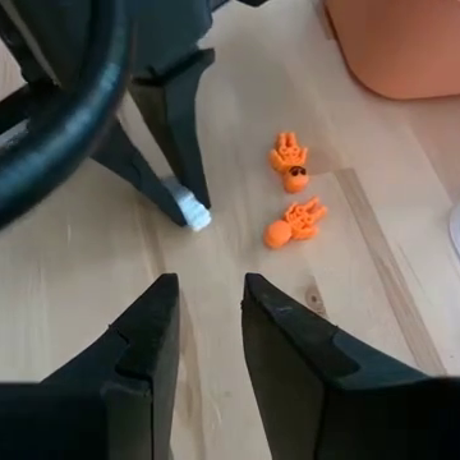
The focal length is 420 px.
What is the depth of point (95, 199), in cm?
22.6
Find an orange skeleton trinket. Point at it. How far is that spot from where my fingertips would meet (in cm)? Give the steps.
Where the fingertips would meet: at (219, 299), depth ~ 10.9 cm
Orange skeleton trinket: at (304, 215), depth ~ 21.1 cm
Ahead = object depth - fingertip depth = 21.1 - 10.9 = 10.2 cm
Right of the fingertips ~ 5.3 cm
Down from the fingertips ~ -2.5 cm
Straight-line distance = sqrt(ahead**2 + right**2 + down**2) = sqrt(10.2**2 + 5.3**2 + (-2.5)**2) = 11.8 cm
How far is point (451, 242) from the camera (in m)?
0.215
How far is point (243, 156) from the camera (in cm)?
23.7
